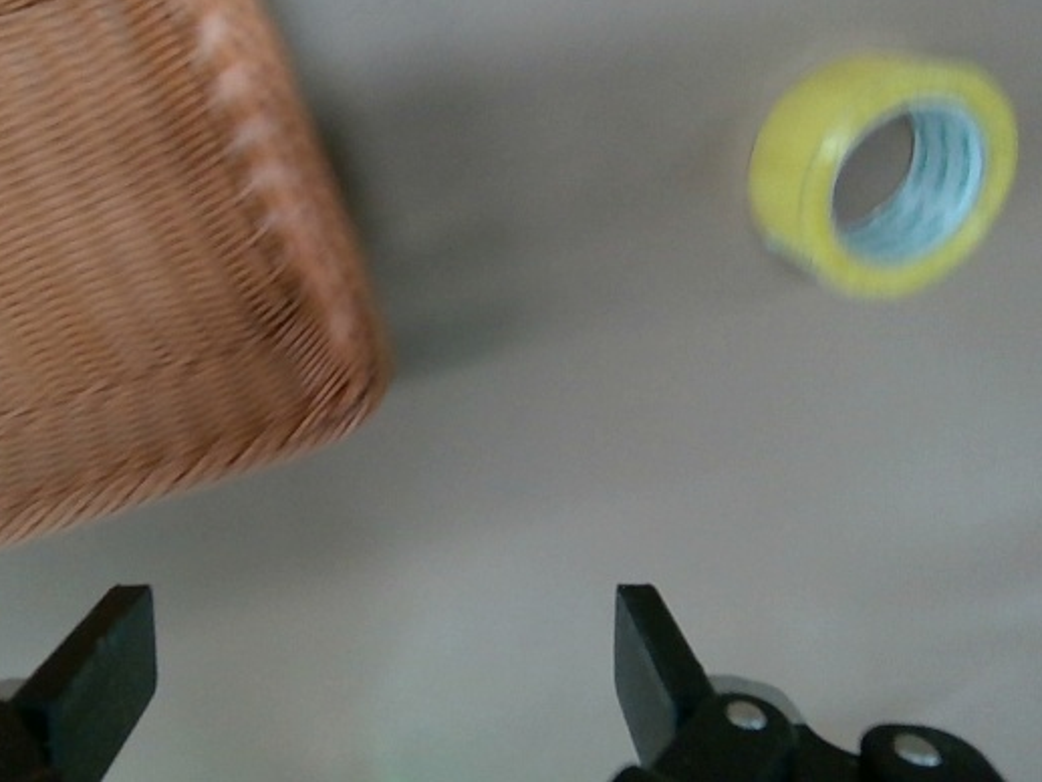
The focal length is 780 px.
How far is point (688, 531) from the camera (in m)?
0.485
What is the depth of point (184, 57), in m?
0.330
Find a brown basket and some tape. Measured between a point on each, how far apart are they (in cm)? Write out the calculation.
Brown basket: at (77, 299), depth: about 36.6 cm
Tape: at (879, 256), depth: about 39.1 cm
Offset in the image plane: about 39.3 cm
Depth offset = 39.1 - 36.6 = 2.5 cm
Straight-line distance = sqrt(offset in the image plane^2 + depth offset^2) = sqrt(39.3^2 + 2.5^2) = 39.4 cm
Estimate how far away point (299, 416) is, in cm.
35.2
